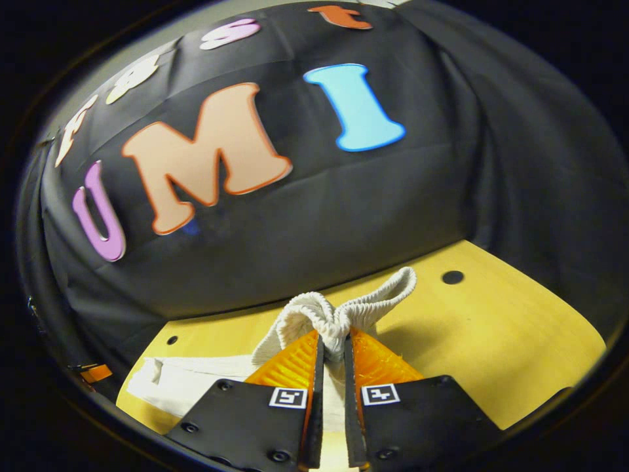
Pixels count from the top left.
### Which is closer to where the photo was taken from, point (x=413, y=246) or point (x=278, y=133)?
Point (x=278, y=133).

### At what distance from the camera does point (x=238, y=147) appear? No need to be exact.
394 millimetres.

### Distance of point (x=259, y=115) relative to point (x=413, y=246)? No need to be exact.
516 millimetres.

